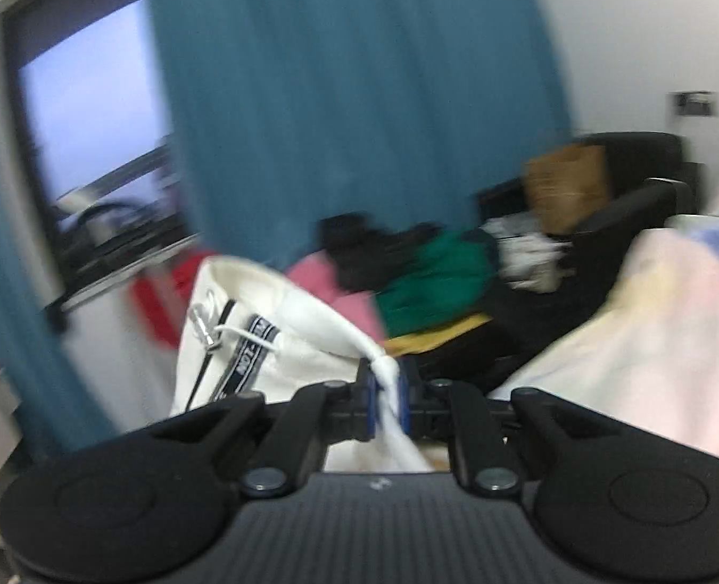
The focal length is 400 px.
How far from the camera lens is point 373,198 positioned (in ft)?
4.38

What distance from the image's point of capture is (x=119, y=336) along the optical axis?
1.37 meters

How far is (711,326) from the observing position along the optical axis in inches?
14.07

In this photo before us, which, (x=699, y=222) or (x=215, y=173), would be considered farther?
(x=215, y=173)

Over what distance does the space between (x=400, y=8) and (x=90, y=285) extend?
157.8cm

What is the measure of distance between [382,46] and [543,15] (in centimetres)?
73.7

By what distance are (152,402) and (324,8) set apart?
166.1cm

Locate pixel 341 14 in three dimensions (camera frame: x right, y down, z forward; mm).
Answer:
(-77, -950, 1115)

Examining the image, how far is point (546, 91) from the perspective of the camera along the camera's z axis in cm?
130.5

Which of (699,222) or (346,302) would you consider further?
(346,302)

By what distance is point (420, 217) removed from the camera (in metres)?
1.37

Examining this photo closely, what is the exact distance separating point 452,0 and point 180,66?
39.46 inches

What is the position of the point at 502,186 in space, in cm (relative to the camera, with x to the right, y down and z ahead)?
(52.7, -39.2, 136.4)

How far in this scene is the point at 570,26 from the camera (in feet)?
3.77

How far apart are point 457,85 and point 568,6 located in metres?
0.64

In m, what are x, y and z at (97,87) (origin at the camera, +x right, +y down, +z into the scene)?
(-1.067, -0.796, 1.161)

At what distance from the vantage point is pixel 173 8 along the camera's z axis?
3.270 feet

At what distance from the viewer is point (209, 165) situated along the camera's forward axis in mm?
1192

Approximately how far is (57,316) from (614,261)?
1930mm

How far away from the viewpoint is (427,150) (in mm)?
1308

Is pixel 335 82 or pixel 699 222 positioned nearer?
pixel 699 222
